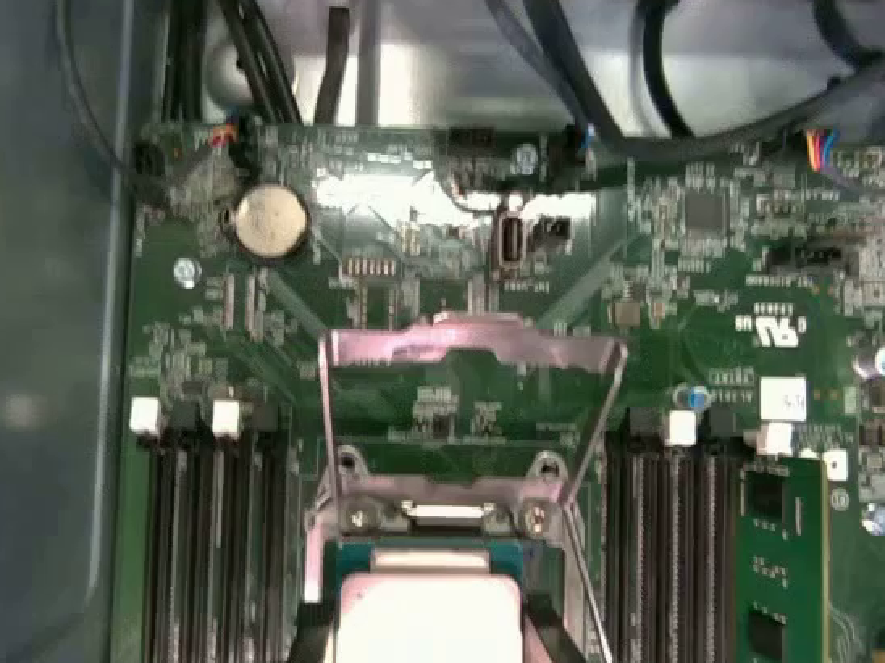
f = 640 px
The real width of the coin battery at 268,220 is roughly 2.3 centimetres.
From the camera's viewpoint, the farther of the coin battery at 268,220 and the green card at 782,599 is the coin battery.
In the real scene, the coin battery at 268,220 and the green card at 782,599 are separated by 17.2 centimetres, point to point.
